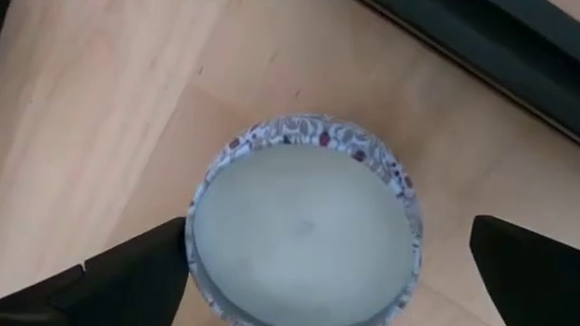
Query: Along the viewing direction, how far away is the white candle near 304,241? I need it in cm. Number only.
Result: 9.9
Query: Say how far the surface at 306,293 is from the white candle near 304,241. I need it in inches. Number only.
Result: 0.6
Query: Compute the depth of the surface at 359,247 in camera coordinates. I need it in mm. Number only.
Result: 97
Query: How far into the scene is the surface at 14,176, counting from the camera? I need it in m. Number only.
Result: 0.149
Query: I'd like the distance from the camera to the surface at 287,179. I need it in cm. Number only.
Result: 9.5
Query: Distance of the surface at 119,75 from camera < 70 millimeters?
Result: no
